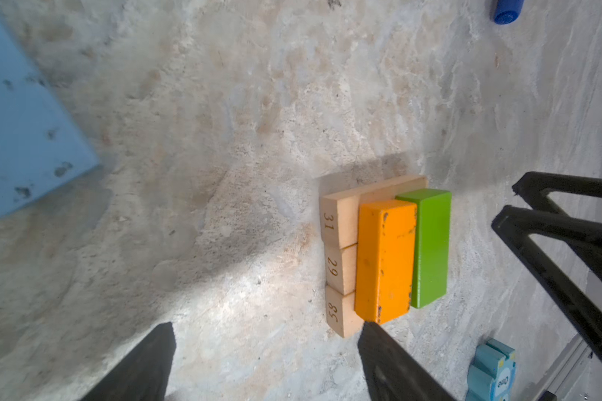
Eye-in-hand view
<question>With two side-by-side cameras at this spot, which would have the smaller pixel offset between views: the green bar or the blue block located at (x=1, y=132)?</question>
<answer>the green bar</answer>
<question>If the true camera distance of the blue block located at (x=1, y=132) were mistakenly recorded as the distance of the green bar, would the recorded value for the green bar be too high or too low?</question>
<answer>too low</answer>
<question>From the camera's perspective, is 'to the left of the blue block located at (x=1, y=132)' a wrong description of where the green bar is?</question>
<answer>yes</answer>
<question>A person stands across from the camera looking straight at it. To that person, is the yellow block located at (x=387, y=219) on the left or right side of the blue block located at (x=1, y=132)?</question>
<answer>left</answer>
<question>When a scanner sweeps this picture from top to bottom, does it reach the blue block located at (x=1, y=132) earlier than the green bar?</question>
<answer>yes</answer>
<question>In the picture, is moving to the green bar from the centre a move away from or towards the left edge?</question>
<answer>away from</answer>
